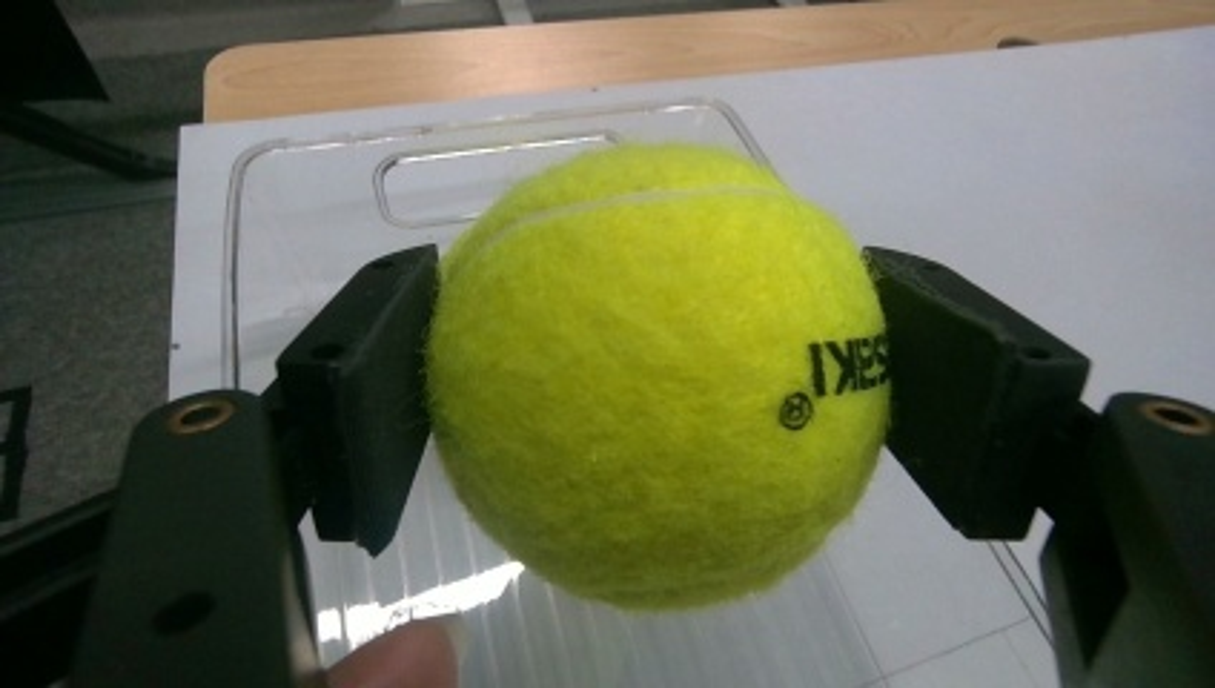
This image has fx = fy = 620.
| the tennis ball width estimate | 6.5 centimetres |
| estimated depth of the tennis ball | 7.5 centimetres |
